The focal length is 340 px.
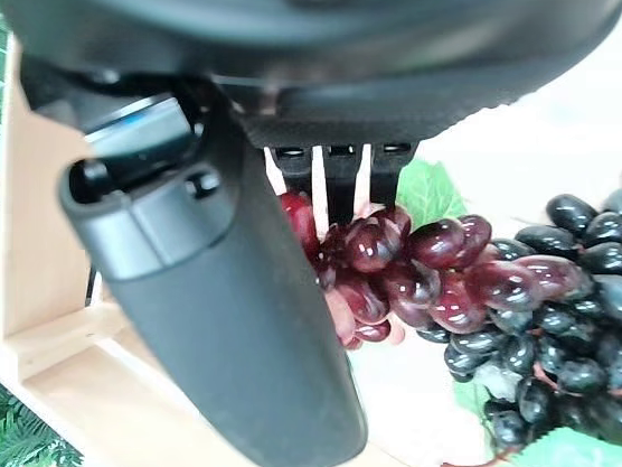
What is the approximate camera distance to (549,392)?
163 millimetres

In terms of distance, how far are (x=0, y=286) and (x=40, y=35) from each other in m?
0.263

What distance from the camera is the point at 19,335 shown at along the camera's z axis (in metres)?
0.246

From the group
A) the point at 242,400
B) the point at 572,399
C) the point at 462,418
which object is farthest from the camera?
the point at 462,418

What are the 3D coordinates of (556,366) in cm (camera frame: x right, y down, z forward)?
(11.4, 6.2, 16.0)

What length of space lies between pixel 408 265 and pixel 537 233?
94mm

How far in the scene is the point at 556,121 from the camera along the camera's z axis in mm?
171

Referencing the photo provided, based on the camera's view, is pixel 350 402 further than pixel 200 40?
Yes

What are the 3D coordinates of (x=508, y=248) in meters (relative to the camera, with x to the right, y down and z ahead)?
(0.097, 0.007, 0.171)

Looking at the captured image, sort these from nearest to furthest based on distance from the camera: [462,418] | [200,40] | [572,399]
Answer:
[200,40], [572,399], [462,418]

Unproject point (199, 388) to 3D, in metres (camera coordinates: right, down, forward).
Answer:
(-0.021, 0.029, 0.061)

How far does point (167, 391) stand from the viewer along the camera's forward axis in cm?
26.1

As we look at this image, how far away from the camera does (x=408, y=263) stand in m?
0.126

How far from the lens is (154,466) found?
20.7 centimetres

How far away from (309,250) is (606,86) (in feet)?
0.516

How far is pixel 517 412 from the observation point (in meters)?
0.175

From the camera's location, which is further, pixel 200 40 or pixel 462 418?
pixel 462 418

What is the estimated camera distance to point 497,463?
7.79 inches

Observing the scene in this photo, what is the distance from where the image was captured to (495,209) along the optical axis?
187mm

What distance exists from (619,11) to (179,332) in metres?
0.082

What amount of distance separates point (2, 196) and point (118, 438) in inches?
6.81

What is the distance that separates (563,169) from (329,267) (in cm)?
13.1

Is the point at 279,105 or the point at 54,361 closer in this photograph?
the point at 279,105
